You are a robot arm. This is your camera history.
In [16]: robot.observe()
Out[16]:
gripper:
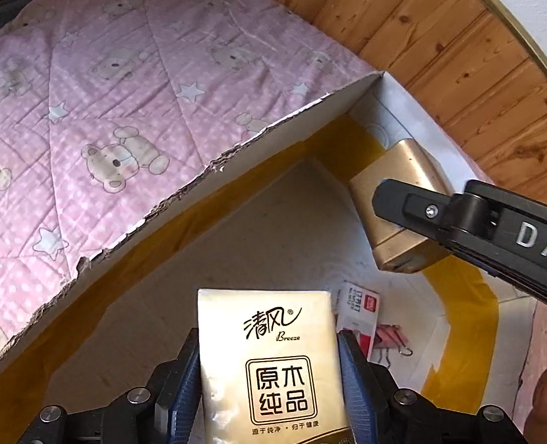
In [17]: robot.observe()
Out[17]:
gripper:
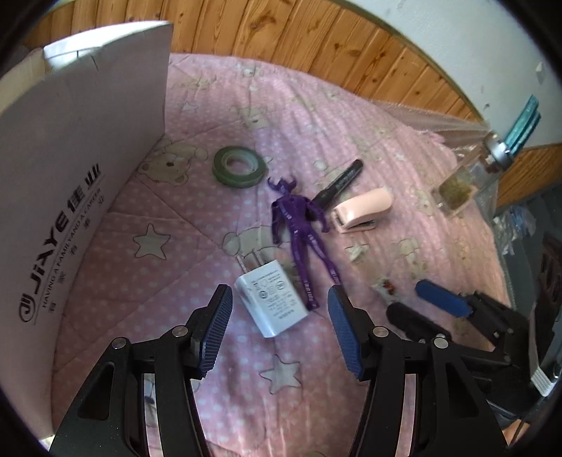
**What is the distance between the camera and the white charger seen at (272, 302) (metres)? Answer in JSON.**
{"estimate_m": 0.125}

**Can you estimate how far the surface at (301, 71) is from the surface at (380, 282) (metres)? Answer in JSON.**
{"estimate_m": 0.474}

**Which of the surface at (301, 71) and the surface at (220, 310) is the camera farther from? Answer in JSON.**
{"estimate": "surface at (301, 71)"}

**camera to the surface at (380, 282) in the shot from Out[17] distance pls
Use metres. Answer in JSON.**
{"estimate_m": 0.174}

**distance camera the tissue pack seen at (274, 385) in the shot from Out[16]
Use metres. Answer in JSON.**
{"estimate_m": 0.091}

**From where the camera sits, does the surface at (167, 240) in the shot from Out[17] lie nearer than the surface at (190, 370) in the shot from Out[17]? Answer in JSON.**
{"estimate": false}

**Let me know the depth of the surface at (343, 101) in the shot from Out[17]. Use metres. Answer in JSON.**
{"estimate_m": 0.387}

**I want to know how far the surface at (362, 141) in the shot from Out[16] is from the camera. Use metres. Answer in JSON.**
{"estimate_m": 0.232}

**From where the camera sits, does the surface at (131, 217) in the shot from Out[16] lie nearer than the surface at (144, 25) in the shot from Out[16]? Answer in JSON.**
{"estimate": true}

